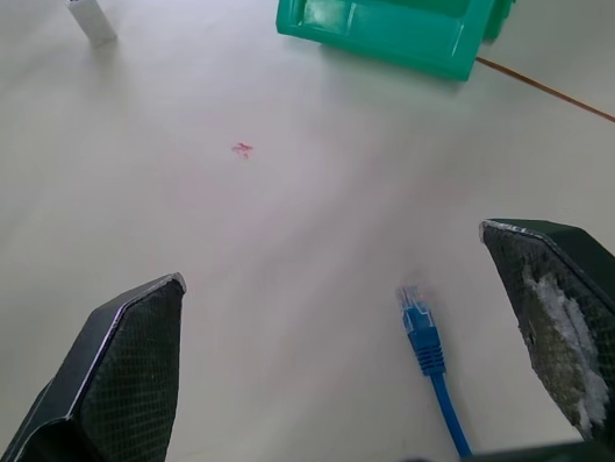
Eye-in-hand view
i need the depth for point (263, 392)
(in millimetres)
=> 194 mm
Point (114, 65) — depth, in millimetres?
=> 323 mm
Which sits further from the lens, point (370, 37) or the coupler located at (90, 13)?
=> The coupler located at (90, 13)
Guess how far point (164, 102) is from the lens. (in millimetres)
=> 293 mm
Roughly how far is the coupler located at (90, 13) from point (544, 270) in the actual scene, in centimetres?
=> 35.8 cm
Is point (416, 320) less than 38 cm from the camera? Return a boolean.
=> True
